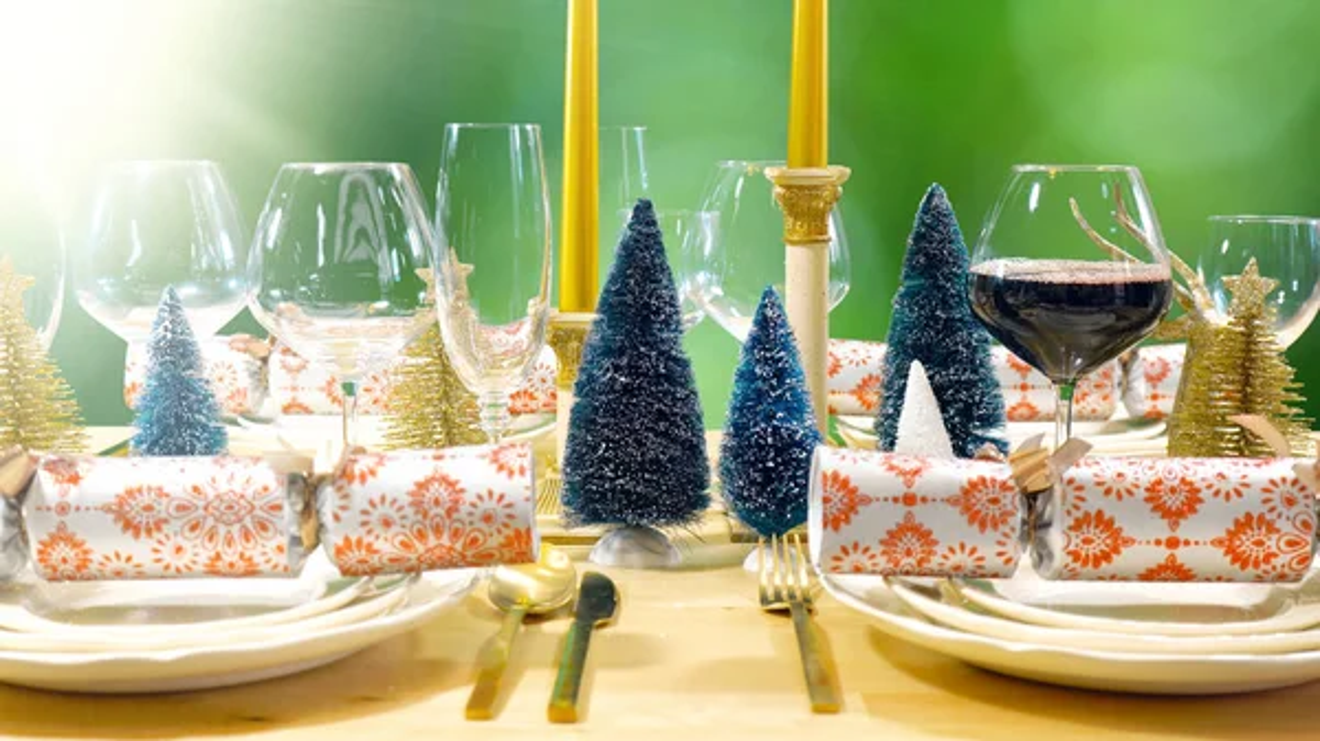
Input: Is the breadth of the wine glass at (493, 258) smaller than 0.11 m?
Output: yes
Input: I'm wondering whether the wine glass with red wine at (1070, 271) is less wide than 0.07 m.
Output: no
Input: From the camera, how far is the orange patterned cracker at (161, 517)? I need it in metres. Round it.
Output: 1.01 m
